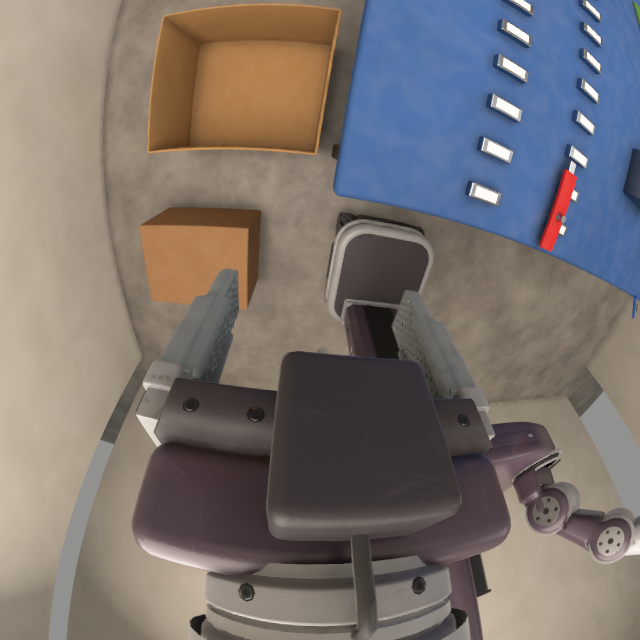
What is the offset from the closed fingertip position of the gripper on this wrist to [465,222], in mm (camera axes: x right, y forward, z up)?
(267, 275, 167)

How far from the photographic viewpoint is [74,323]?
911 millimetres

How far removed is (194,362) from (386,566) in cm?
8.4

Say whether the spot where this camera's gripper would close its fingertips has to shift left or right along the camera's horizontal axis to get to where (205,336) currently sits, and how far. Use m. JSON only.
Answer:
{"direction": "left", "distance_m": 0.045}

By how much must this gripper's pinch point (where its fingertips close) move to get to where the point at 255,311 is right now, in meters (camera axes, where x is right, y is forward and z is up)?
(-0.345, 1.280, 0.033)

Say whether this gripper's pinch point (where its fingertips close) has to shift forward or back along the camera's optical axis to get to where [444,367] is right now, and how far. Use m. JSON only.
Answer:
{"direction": "back", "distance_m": 0.053}

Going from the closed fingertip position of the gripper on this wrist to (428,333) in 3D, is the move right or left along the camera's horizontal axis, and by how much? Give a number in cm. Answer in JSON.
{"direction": "right", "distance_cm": 5.1}

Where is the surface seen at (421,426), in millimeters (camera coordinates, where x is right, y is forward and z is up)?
(18, 45, -19)

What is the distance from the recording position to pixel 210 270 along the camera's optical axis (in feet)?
3.222

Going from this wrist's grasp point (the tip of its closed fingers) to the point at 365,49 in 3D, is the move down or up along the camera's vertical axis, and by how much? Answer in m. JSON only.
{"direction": "up", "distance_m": 0.389}

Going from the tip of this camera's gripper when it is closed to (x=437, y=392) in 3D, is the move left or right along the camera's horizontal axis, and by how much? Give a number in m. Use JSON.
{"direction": "right", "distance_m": 0.049}

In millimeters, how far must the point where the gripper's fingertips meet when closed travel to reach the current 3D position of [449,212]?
392

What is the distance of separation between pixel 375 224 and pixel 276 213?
43.6 centimetres

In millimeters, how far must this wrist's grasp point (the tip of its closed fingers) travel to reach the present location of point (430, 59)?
440

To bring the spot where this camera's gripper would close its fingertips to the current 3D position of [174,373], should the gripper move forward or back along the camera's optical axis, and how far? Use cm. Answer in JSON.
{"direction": "back", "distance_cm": 7.7}

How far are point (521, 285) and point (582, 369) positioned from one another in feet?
6.181

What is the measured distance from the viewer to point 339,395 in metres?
0.048

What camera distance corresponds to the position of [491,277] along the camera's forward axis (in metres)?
1.341

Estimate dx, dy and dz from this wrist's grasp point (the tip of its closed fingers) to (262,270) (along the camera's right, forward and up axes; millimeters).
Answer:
(-279, 1139, 228)

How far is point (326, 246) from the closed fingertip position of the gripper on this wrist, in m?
1.127
